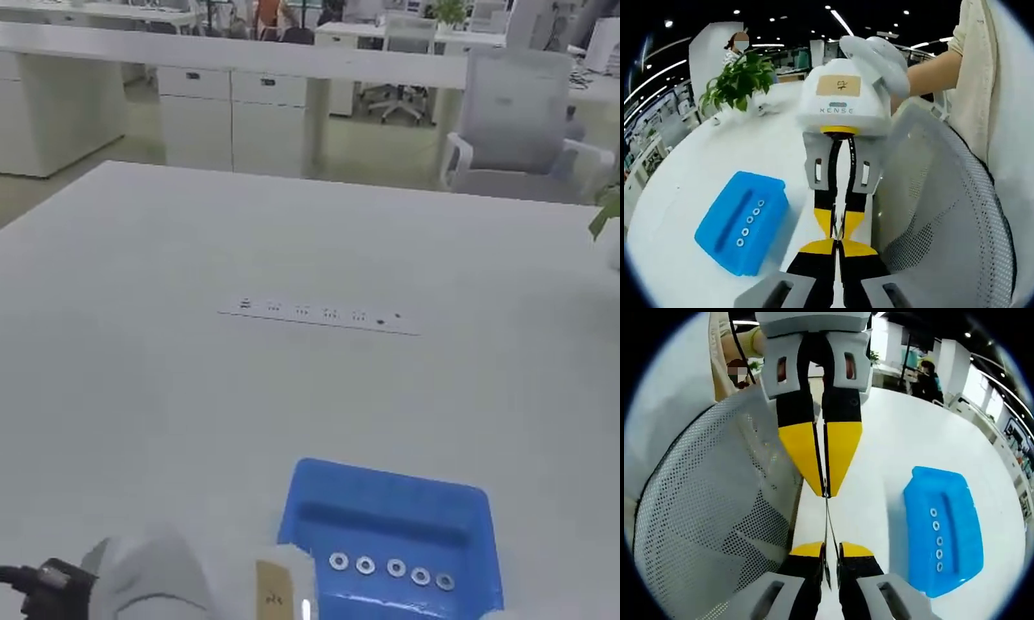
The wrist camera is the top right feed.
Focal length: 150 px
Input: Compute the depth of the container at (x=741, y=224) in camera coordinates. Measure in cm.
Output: I'd estimate 21 centimetres.
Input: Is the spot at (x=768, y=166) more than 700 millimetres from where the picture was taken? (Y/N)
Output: N
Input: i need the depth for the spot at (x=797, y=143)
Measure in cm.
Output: Roughly 42 centimetres.
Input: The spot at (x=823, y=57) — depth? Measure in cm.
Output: Roughly 421 centimetres.
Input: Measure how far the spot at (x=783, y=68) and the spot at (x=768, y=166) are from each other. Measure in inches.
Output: roughly 201 inches
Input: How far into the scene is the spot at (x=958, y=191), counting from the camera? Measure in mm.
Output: 136 millimetres from the camera.
